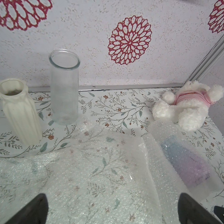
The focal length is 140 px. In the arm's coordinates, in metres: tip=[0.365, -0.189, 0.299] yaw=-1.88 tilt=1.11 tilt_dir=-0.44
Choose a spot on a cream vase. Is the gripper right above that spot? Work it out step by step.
Cream vase: at (21, 113)
Where the gripper would land: (83, 219)
Offset right in the image ≈ -0.149 m
Offset up in the image ≈ 0.156 m
Image right, in the arm's axes = (cos(yaw), sin(yaw)) = (cos(-1.88), sin(-1.88)) = (-0.304, -0.953)
Image up, in the arm's axes = (-sin(yaw), cos(yaw)) = (0.953, -0.304)
Move = offset right * image right + offset up * image up = -0.149 * (-0.304, -0.953) + 0.156 * (0.953, -0.304) = (0.194, 0.095) m
New position = tip + move = (0.365, -0.189) + (0.194, 0.095) = (0.559, -0.094) m
Length of the move = sqrt(0.194^2 + 0.095^2) = 0.216 m
Lined up (within 0.02 m)? 0.216 >= 0.02, so no
